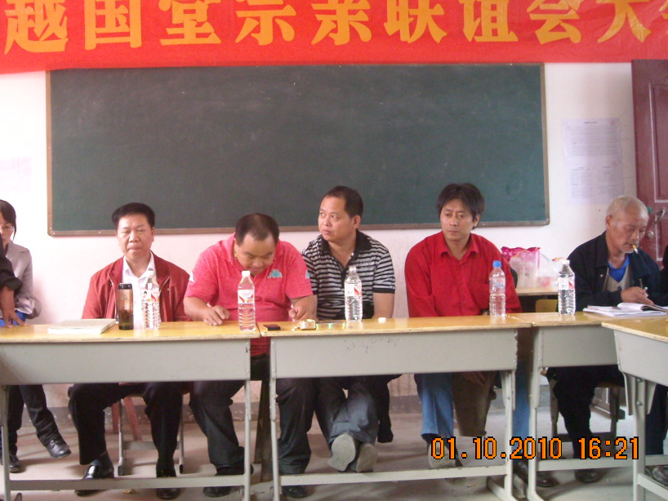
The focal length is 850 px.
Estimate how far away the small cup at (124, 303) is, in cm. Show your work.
Endpoints: (124, 283), (125, 330)
Physical size: about 19.0 cm
Size in pixels = sqrt((125 - 124)^2 + (330 - 283)^2) = 47 px
Depth = focal length * physical size / size in pixels = 850 * 19.0 / 47 = 343.6 cm
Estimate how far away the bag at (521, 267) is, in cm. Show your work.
Endpoints: (518, 246), (518, 287)
Physical size: about 23.0 cm
Size in pixels = 287 - 246 = 41 px
Depth = focal length * physical size / size in pixels = 850 * 23.0 / 41 = 476.8 cm
